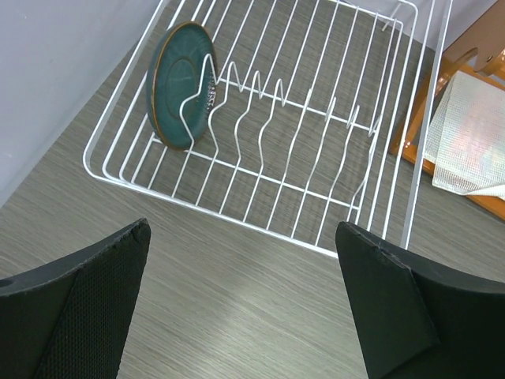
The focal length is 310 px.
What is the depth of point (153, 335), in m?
0.347
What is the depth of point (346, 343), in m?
0.366
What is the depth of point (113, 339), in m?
0.108
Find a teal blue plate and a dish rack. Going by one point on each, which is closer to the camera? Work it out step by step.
Teal blue plate: pixel (172, 80), depth ~ 32.6 cm
Dish rack: pixel (316, 76), depth ~ 44.1 cm
Compare the depths: 32.6 < 44.1
Answer: teal blue plate
